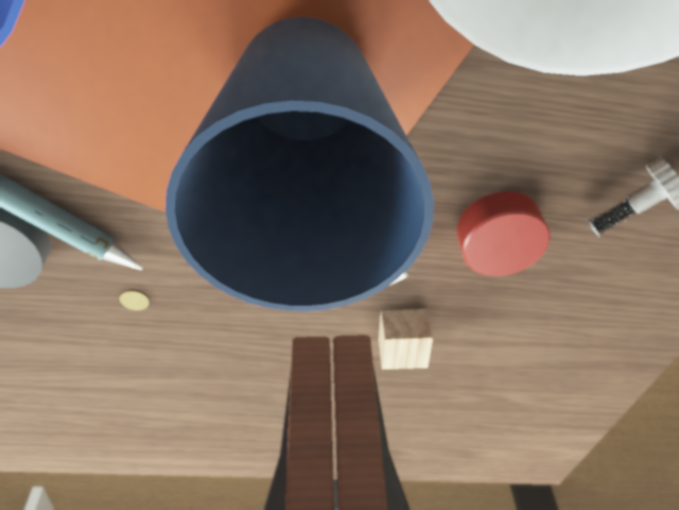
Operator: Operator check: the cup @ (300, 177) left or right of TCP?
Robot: Relative to the gripper, the cup @ (300, 177) is on the left.
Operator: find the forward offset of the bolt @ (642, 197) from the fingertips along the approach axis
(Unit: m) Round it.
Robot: In the gripper's forward direction, the gap from the tips to the bolt @ (642, 197) measures 0.15m.
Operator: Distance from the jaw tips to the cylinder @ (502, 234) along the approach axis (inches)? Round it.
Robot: The fingertips would come level with the cylinder @ (502, 234) after a forward move of 6in.
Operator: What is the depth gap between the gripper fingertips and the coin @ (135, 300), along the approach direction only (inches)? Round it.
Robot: Measured along the approach axis, the fingertips are short of the coin @ (135, 300) by 7in.
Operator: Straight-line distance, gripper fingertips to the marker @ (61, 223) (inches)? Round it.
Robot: The Euclidean distance from the gripper fingertips to the marker @ (61, 223) is 9in.
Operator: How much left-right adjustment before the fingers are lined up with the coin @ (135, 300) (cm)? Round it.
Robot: The sideways correction needed to align the end effector with the coin @ (135, 300) is 13cm left.
